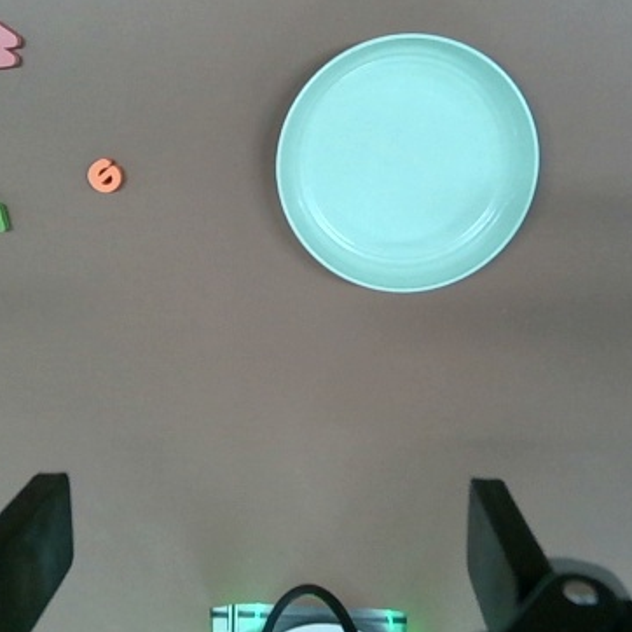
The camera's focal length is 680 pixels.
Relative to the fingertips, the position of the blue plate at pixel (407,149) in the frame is higher.
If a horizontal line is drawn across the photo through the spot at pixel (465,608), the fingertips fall above it.
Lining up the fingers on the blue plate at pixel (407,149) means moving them 3.2 inches right and 3.7 inches up.
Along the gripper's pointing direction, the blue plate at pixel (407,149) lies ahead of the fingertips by 14.8 inches.
